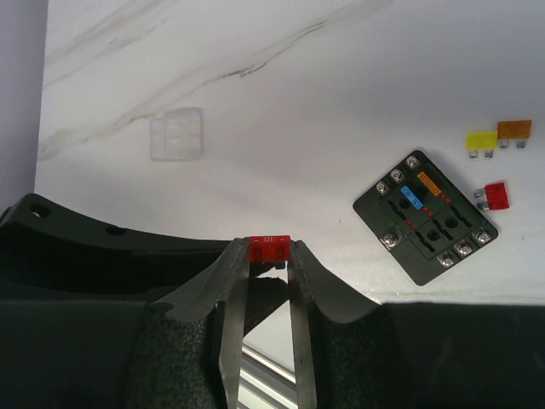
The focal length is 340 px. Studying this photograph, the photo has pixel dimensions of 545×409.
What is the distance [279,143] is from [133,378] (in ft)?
0.984

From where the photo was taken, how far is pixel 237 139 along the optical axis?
1.125 ft

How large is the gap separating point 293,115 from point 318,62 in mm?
50

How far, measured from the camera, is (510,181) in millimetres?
232

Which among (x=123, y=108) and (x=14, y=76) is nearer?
(x=123, y=108)

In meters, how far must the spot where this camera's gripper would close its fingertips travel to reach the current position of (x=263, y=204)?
0.186

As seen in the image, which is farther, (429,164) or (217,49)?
(217,49)

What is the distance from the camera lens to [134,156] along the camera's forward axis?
1.395 feet

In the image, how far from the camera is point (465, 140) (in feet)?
0.798

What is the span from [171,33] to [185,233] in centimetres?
22.8

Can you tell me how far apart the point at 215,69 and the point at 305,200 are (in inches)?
6.66

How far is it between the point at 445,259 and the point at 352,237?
7.6 centimetres

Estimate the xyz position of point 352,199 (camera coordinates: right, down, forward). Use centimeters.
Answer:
(6.7, -0.6, 28.9)

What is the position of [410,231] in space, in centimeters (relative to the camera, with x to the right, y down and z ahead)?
(10.2, 1.9, 25.3)

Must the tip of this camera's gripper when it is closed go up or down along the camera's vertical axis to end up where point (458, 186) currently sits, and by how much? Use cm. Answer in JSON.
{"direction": "up", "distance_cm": 3.3}

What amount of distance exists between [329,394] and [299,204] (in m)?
0.265

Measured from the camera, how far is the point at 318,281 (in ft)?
0.309

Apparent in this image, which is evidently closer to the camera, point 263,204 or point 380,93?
point 380,93

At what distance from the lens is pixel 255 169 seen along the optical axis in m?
0.335

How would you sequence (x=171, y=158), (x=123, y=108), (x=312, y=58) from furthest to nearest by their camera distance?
(x=123, y=108) → (x=171, y=158) → (x=312, y=58)

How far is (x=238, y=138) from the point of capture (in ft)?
1.121

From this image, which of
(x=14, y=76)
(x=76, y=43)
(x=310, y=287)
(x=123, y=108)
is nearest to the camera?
(x=310, y=287)

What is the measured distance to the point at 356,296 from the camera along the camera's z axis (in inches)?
3.31

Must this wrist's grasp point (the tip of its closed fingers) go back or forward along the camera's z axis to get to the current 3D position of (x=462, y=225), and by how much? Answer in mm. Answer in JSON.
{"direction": "forward", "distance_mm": 83}

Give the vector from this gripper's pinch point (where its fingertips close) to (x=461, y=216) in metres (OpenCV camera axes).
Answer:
(0.136, -0.011, 0.084)

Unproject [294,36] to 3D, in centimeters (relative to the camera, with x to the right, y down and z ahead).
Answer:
(1.7, -15.5, 30.3)

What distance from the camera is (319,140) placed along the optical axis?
299mm
